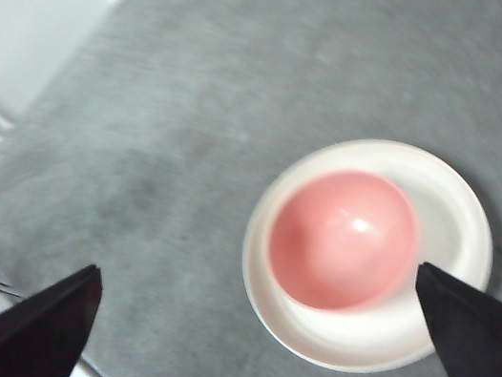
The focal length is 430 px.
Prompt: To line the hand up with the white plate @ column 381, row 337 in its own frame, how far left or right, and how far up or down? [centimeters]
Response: right 9.5 cm / down 16.8 cm

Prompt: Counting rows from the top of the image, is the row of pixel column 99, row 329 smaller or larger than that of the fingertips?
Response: larger

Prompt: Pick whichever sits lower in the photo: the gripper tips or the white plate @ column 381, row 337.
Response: the white plate @ column 381, row 337

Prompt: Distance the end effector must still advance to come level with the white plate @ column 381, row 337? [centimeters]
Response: around 16.3 cm

